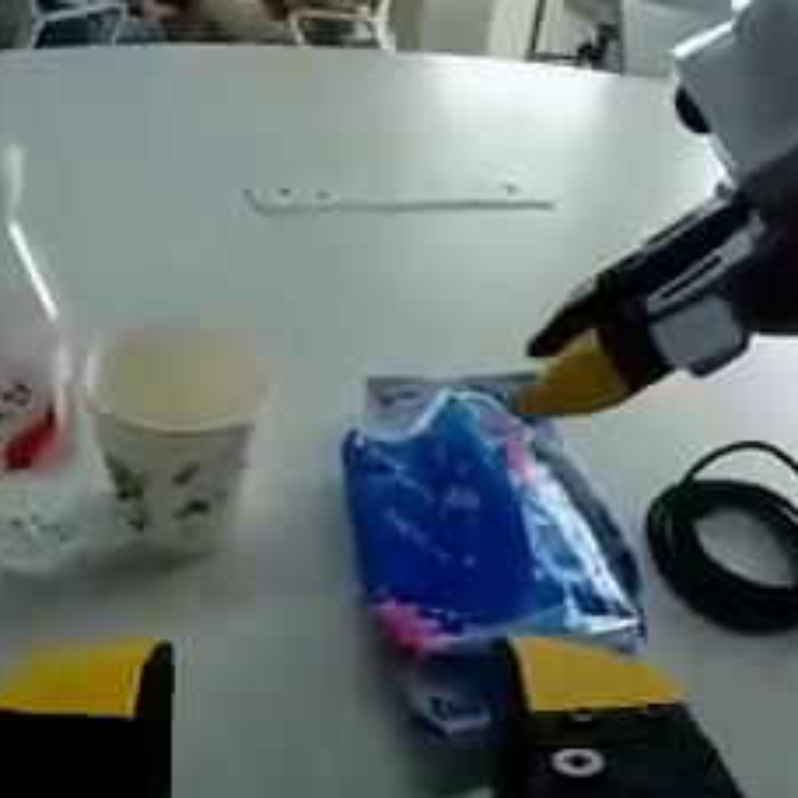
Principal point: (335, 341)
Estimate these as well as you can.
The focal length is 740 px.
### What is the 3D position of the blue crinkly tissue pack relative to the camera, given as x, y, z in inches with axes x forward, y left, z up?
11.6, -2.6, -3.6

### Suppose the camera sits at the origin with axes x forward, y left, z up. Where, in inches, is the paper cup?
11.7, 2.5, -1.1

